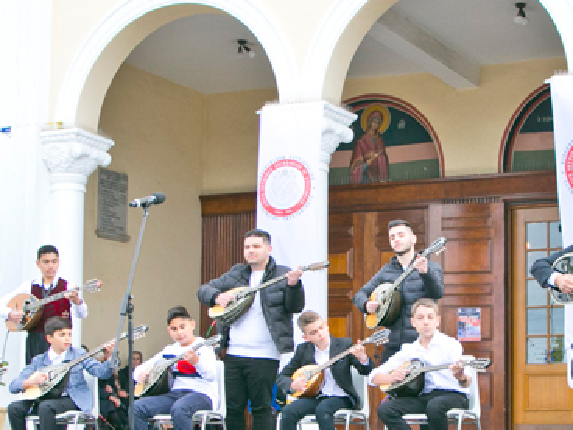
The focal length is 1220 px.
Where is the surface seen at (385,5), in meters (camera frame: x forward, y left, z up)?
(10.16, -0.83, 1.76)

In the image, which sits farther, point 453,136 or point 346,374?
point 453,136

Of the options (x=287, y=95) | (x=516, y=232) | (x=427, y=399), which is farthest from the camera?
(x=516, y=232)

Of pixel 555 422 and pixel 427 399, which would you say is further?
pixel 555 422

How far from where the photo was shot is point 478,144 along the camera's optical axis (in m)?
12.9

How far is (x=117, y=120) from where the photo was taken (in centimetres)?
1295

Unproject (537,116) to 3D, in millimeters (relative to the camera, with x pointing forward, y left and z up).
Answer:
(12709, -2650, 1042)

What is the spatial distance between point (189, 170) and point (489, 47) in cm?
381

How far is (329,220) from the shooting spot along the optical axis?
13.5m

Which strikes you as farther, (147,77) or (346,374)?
(147,77)

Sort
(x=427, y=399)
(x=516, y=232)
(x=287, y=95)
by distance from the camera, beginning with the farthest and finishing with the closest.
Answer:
(x=516, y=232)
(x=287, y=95)
(x=427, y=399)

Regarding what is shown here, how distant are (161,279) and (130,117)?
1836 mm

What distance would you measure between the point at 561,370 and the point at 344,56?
410 cm

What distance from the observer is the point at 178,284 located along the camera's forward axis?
1382 cm

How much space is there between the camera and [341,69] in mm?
10372

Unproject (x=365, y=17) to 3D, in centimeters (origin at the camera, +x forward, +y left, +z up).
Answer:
(1015, -66, 165)

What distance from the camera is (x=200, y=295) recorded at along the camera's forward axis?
7978mm

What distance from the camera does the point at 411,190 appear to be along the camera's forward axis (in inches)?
517

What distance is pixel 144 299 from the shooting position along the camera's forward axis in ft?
43.9

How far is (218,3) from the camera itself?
34.9 ft

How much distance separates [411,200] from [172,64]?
303 centimetres

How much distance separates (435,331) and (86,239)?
5944 millimetres

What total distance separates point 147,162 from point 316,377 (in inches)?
253
